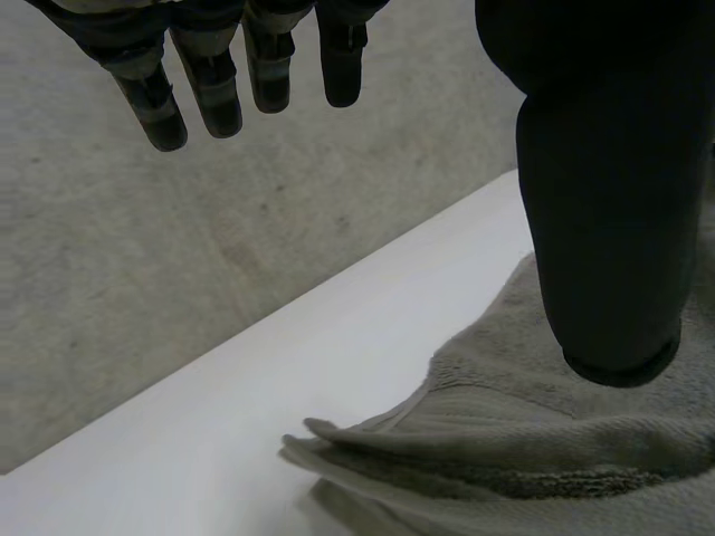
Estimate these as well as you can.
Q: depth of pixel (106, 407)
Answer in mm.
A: roughly 574 mm
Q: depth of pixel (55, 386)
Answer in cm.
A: roughly 54.4 cm
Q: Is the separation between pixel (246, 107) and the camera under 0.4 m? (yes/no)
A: no
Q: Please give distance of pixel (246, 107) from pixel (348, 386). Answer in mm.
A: roughly 451 mm
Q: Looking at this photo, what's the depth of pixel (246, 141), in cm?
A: roughly 65.0 cm
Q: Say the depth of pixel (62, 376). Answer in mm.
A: roughly 548 mm
